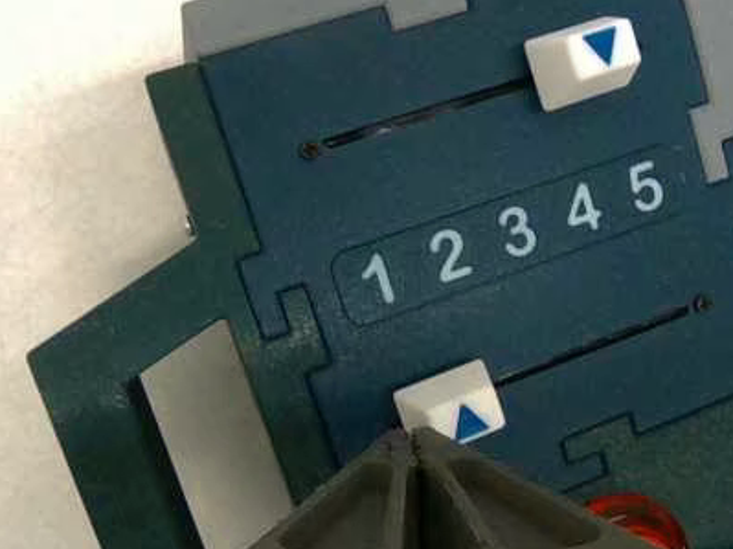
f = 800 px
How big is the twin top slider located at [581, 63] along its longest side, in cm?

approx. 2.0 cm

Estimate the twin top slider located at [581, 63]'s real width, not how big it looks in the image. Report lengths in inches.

approx. 0.5 in

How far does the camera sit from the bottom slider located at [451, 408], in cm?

approx. 15.5 cm

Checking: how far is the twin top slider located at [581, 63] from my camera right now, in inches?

approx. 5.8 in

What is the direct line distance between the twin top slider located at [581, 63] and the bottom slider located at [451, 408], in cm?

approx. 6.9 cm

